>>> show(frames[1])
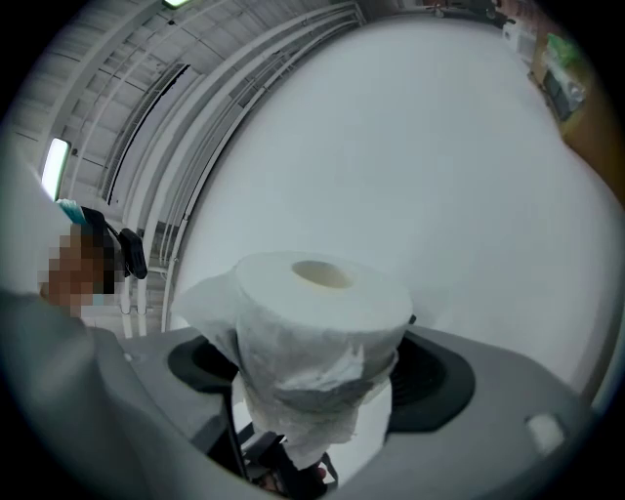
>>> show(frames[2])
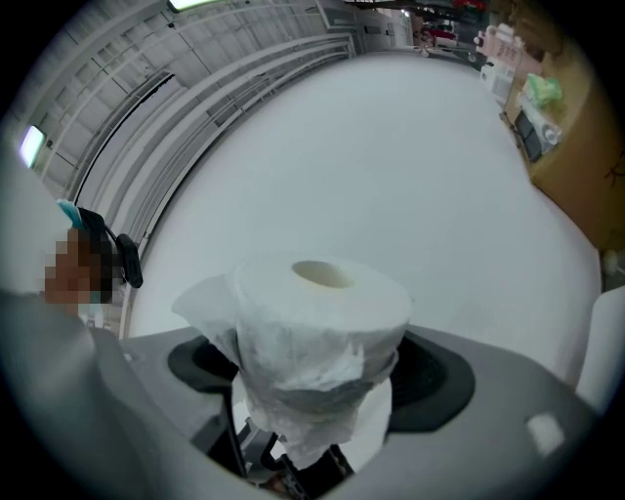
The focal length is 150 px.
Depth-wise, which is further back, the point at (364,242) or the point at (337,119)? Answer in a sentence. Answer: The point at (337,119), it's more distant.
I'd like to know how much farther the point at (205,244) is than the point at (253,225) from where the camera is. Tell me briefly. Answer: 7.3 cm behind.
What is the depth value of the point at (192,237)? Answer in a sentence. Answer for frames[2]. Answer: I'd estimate 61.6 cm.
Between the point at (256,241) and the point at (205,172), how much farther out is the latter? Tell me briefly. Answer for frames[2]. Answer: Around 44.3 cm deeper.
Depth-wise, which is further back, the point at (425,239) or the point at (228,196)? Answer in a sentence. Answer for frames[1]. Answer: The more distant is the point at (228,196).
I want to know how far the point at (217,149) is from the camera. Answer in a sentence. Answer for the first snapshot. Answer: It's about 101.0 cm away.
